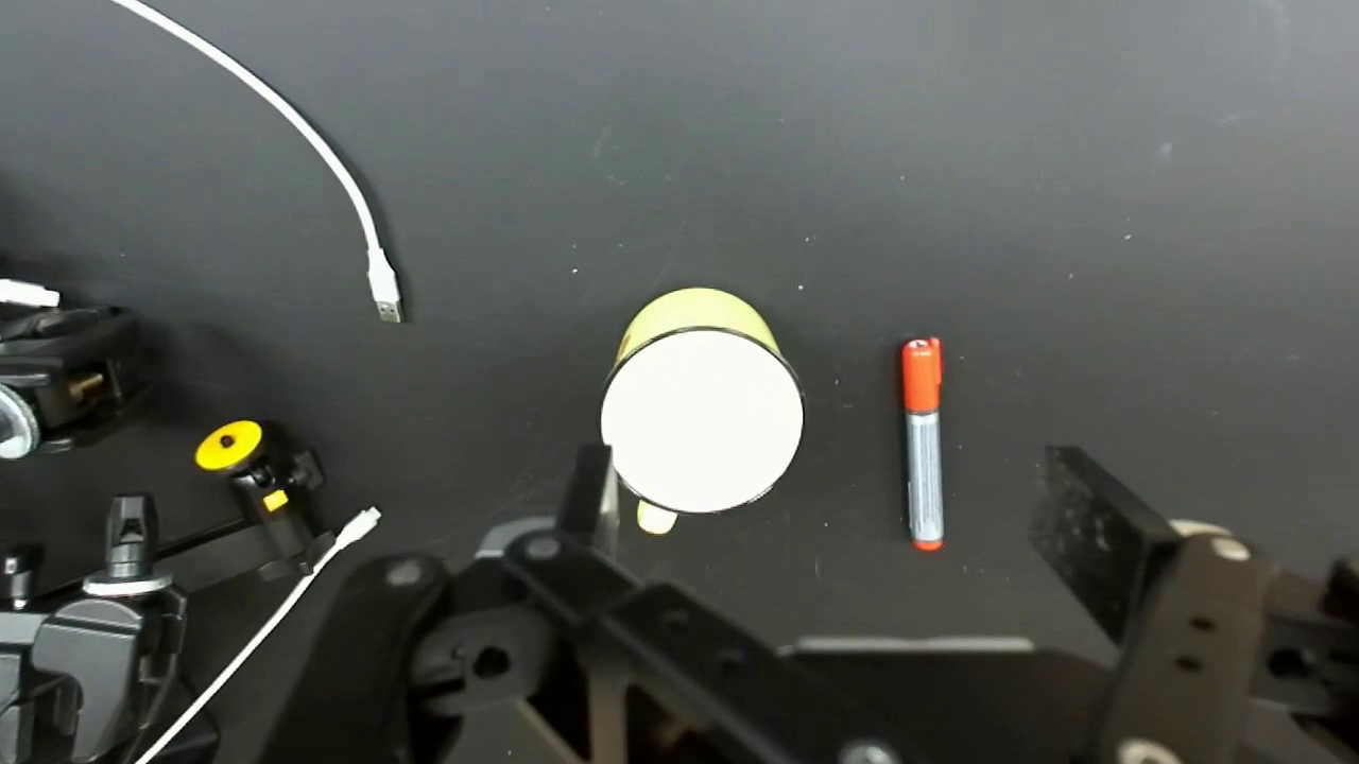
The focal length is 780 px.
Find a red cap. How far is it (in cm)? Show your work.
Pixel: (922, 351)
Endpoints: (922, 339), (922, 412)
Size in pixels = 412 - 339 = 73 px
True size ≈ 4.1 cm
Distance from the camera = focal length · true size / size in pixels = 780 · 4.1 / 73 = 43.8 cm
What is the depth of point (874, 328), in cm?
43.1
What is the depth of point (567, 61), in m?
0.377
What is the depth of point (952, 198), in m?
0.404
